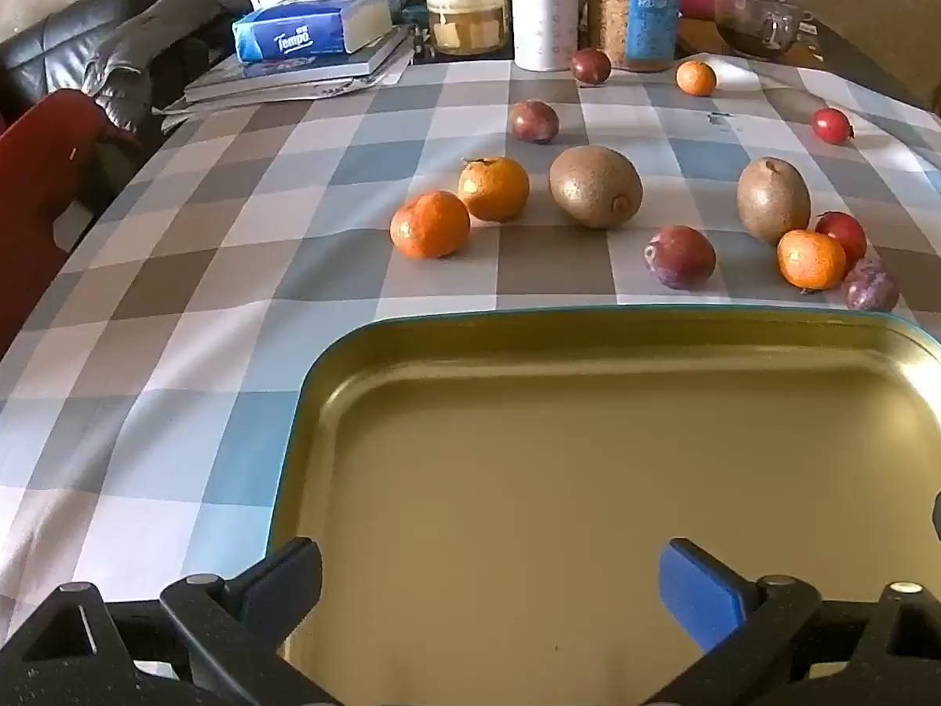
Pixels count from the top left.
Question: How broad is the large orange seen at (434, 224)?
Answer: about 4.3 cm

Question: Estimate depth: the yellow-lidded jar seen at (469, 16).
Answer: about 51.0 cm

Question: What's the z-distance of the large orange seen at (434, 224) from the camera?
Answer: about 30.4 cm

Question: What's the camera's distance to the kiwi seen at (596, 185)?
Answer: about 30.7 cm

